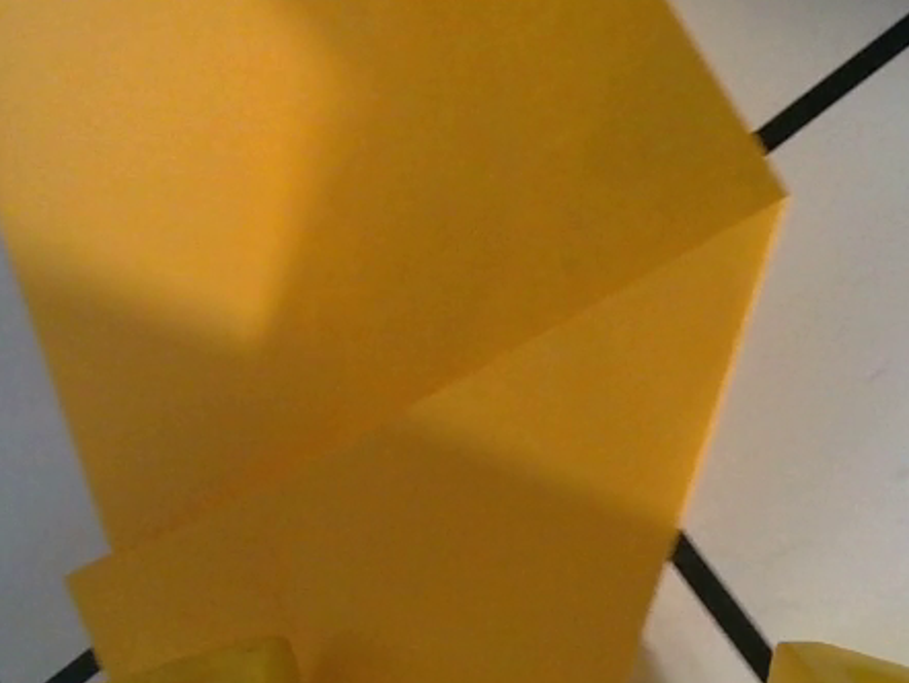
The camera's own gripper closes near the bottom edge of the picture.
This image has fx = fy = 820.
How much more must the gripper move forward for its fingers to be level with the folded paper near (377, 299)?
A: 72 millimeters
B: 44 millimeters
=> B
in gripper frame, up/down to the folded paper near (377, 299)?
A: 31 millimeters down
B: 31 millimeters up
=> B
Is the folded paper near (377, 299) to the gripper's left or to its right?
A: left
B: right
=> A
